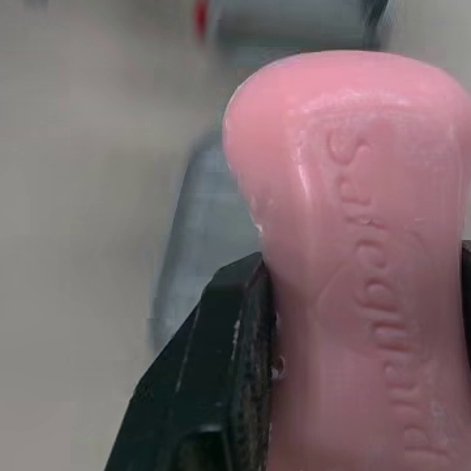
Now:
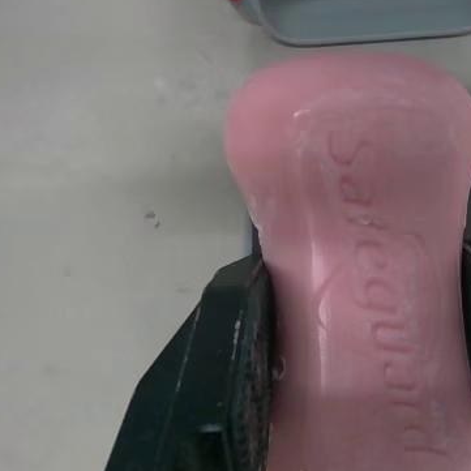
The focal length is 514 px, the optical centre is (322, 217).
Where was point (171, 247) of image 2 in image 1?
[129, 178]
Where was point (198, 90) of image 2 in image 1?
[168, 85]
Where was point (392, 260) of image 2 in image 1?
moved
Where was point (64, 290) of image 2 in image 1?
[51, 191]
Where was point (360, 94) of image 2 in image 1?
moved
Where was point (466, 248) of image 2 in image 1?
on the gripper
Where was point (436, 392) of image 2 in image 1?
moved
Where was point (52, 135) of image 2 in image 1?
[63, 93]
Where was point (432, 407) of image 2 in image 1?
moved
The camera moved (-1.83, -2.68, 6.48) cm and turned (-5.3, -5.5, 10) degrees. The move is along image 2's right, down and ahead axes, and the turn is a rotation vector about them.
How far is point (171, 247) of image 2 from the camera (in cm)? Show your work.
Same point in image 1: (129, 178)
Lens distortion: small
Without the rotation = (129, 178) rotated by (5.3, 5.5, -10) degrees = (174, 161)
Disparity in y = 161 - 247 = -86 px
Pixels from centre = 161 - 217 = -56 px
Depth = (focal length * move down - pixels from centre * move ahead) / disparity = (514 * (-2.68) - (-56) * 6.48) / (-86) = (-1377.52 - (-362.88)) / (-86) = -1014.64 / (-86) = 11.8 cm
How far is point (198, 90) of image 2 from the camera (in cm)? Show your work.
Same point in image 1: (168, 85)
Lens distortion: small
Without the rotation = (168, 85) rotated by (5.3, 5.5, -10) degrees = (193, 62)
Disparity in y = 62 - 90 = -28 px
Pixels from centre = 62 - 217 = -155 px
Depth = (focal length * move down - pixels from centre * move ahead) / disparity = (514 * (-2.68) - (-155) * 6.48) / (-28) = (-1377.52 - (-1004.4)) / (-28) = -373.12 / (-28) = 13.3 cm
